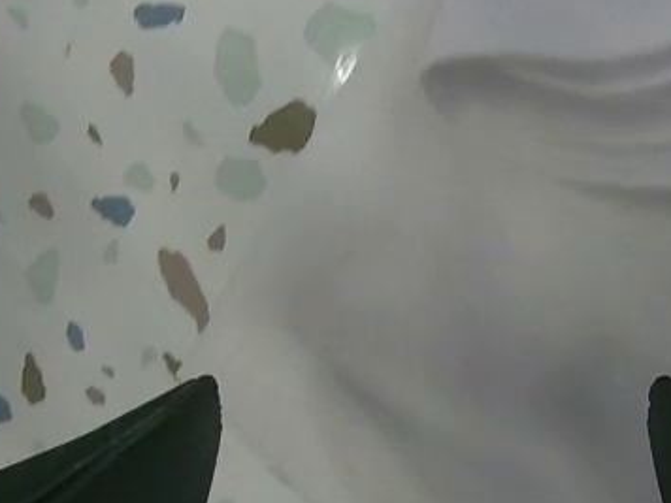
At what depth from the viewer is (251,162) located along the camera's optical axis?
0.657ft

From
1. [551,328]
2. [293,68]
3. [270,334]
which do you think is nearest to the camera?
[551,328]

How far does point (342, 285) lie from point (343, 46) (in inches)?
2.28

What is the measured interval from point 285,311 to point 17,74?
10.8 centimetres

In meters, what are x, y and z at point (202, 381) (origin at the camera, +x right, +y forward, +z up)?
(-0.025, 0.146, -0.025)

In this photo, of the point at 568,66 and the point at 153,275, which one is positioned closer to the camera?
the point at 568,66

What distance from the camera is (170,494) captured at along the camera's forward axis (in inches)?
4.90

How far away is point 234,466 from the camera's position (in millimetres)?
230

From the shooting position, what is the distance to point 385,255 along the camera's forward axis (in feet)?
0.596

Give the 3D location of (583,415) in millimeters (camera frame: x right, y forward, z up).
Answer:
(58, 167, -39)

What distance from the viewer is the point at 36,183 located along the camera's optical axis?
24.1cm

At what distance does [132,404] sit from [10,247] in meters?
0.064

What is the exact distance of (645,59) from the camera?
0.459 ft

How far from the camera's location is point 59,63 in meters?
0.225

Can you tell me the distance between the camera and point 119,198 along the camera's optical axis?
0.226 metres

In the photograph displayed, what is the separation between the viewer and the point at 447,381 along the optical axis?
18.1 cm

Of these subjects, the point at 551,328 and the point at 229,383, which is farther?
the point at 229,383

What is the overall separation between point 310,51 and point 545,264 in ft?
0.249

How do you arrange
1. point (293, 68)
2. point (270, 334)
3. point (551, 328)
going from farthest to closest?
point (270, 334) → point (293, 68) → point (551, 328)

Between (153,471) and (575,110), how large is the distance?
0.346ft

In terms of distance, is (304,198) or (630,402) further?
(304,198)

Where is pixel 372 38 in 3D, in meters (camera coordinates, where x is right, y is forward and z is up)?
(0.009, 0.175, 0.049)

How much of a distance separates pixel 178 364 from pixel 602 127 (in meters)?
0.144
